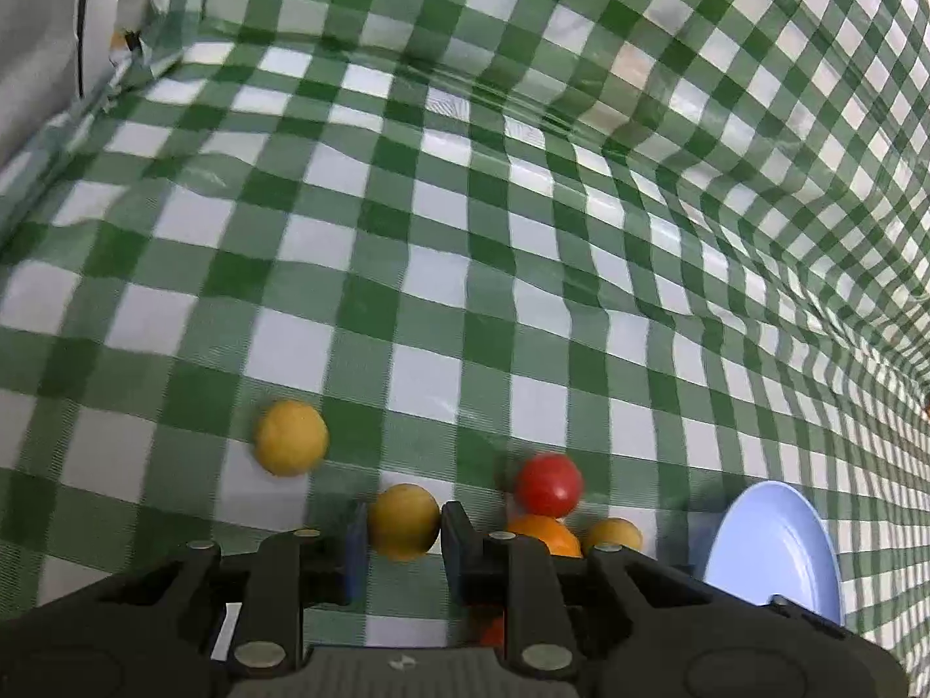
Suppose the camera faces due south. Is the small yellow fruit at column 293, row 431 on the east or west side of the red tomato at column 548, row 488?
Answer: east
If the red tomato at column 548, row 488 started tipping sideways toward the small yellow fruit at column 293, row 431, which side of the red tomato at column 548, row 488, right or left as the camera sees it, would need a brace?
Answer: left
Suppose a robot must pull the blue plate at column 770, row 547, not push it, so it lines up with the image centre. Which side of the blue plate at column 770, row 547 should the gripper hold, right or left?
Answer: left
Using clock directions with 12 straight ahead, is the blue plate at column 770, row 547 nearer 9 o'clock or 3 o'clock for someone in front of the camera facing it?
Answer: 9 o'clock
